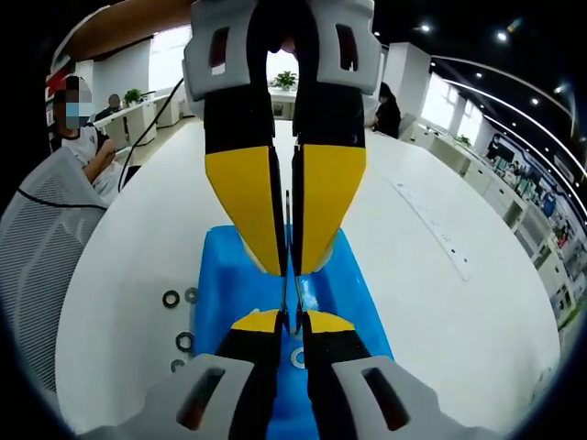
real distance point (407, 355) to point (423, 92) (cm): 501
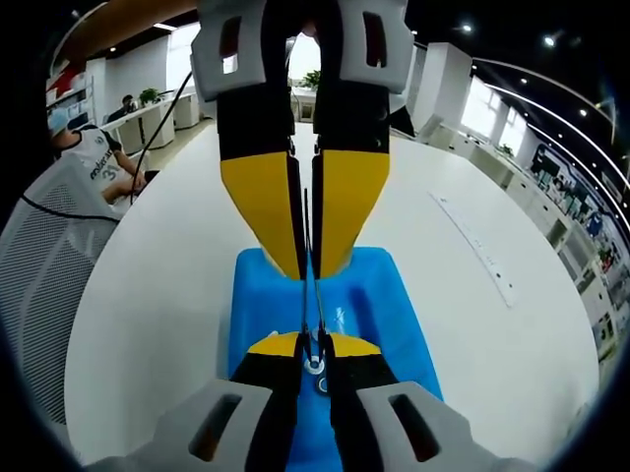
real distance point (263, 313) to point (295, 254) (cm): 12
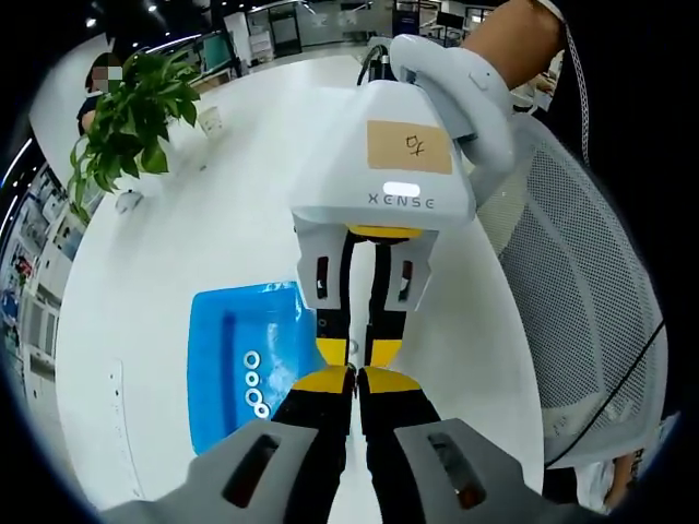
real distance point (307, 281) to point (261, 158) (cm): 36
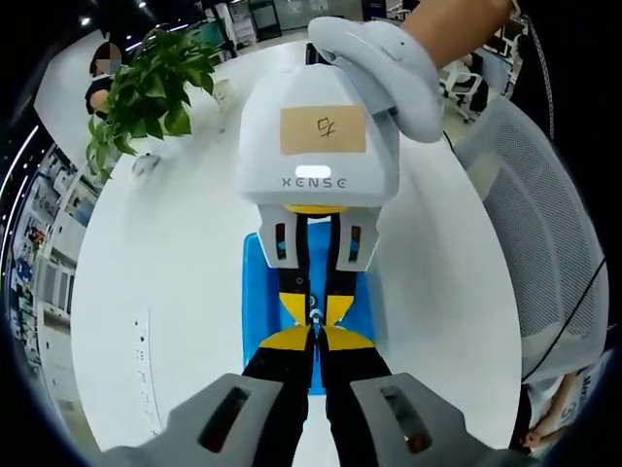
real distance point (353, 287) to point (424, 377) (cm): 16
